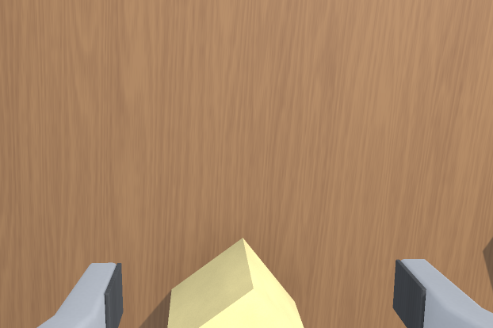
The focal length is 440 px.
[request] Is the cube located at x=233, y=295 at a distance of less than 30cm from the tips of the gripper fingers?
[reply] Yes
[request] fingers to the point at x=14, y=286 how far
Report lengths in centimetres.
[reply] 24.4
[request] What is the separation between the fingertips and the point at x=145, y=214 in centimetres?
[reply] 18.3
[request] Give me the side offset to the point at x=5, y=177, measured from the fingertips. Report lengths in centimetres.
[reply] left 14.8
